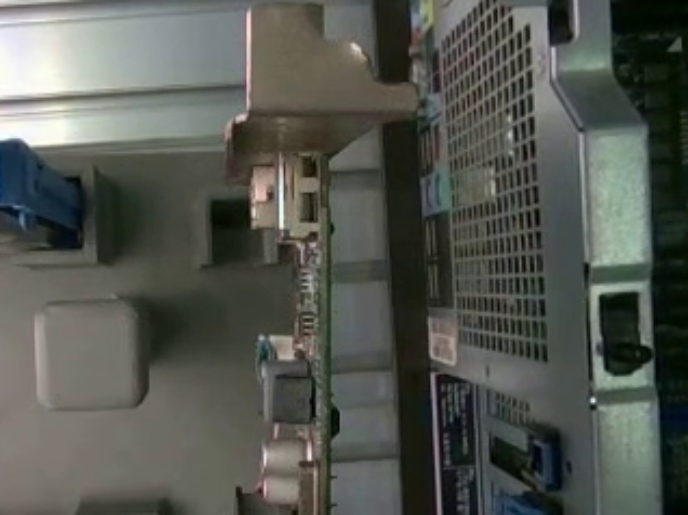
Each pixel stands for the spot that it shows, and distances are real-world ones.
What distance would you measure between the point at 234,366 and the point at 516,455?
12.0 cm

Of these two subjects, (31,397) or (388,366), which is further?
(388,366)

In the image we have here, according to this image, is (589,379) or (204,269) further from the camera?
(204,269)

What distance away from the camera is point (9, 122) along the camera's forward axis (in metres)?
0.359

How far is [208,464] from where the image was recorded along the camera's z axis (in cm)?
35.9

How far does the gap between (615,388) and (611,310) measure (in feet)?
0.062

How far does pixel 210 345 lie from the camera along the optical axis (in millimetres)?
361

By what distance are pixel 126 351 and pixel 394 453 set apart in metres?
0.186

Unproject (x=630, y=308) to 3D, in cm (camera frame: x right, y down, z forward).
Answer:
(6.9, 1.3, 21.6)

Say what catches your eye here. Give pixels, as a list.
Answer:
- gpu (303,349)

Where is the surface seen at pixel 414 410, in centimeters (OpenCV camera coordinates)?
(2.9, 6.5, 36.3)

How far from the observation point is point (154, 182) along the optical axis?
1.181 ft

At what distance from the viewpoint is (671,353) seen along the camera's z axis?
1.230ft

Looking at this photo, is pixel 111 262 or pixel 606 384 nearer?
pixel 606 384

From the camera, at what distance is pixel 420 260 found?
1.190ft

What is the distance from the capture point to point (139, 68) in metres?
0.367

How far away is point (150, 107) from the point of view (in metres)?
0.367

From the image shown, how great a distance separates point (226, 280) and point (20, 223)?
14.1 centimetres
